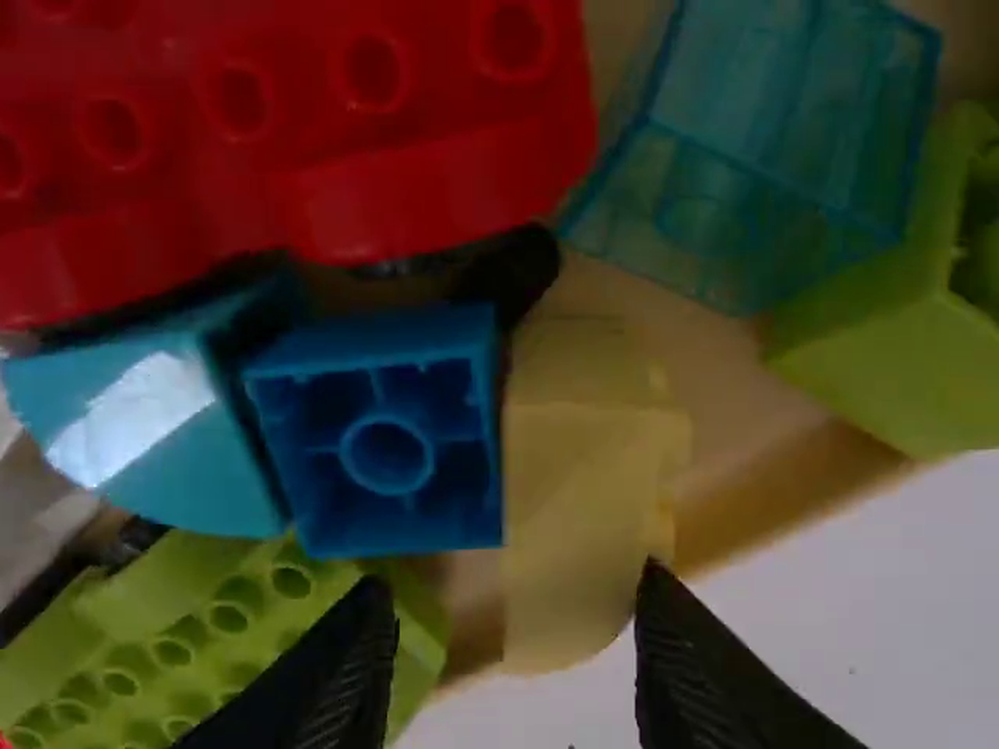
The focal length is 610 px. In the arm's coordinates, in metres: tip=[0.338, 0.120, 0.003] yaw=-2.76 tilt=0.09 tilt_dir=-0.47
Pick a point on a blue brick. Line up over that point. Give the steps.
Blue brick: pixel (378, 436)
Where the gripper would land: (516, 601)
Gap right in the image ≈ -0.019 m
Gap up in the image ≈ 0.029 m
Image right, in the arm's axes = (cos(yaw), sin(yaw)) = (cos(-2.76), sin(-2.76)) = (-0.928, -0.372)
Image up, in the arm's axes = (-sin(yaw), cos(yaw)) = (0.372, -0.928)
Move = gap right × image right + gap up × image up = -0.019 × (-0.928, -0.372) + 0.029 × (0.372, -0.928) = (0.028, -0.020) m
Target = tip + move = (0.338, 0.120) + (0.028, -0.020) = (0.366, 0.100) m
Length of the move = √(0.028² + (-0.020)²) = 0.034 m
Lined up already (within 0.02 m)? 0.034 ≥ 0.02, so no
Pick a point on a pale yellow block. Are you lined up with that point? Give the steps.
Pale yellow block: pixel (578, 486)
Where the gripper would land: (516, 601)
Gap right in the image ≈ 0.009 m
Gap up in the image ≈ 0.025 m
Image right, in the arm's axes = (cos(yaw), sin(yaw)) = (cos(-2.76), sin(-2.76)) = (-0.928, -0.372)
Image up, in the arm's axes = (-sin(yaw), cos(yaw)) = (0.372, -0.928)
Move = gap right × image right + gap up × image up = 0.009 × (-0.928, -0.372) + 0.025 × (0.372, -0.928) = (0.001, -0.027) m
Target = tip + move = (0.338, 0.120) + (0.001, -0.027) = (0.339, 0.093) m
Length of the move = √(0.001² + (-0.027)²) = 0.027 m
Lined up (within 0.02 m)? 0.027 ≥ 0.02, so no
